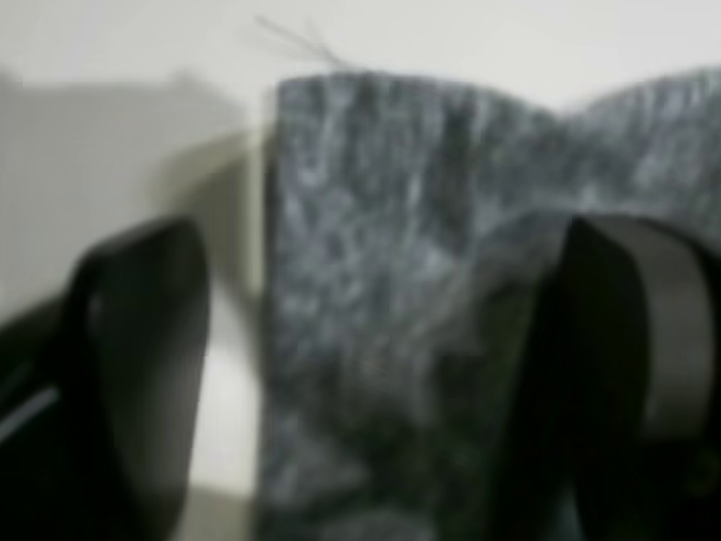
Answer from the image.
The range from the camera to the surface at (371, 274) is 118 millimeters.
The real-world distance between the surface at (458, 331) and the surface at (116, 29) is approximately 72 millimeters.
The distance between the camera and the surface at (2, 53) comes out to 128 millimeters.
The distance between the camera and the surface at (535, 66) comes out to 125 millimeters.
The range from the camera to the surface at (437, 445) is 115 millimeters.
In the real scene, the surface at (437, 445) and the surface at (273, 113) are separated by 57 millimeters, point to point.
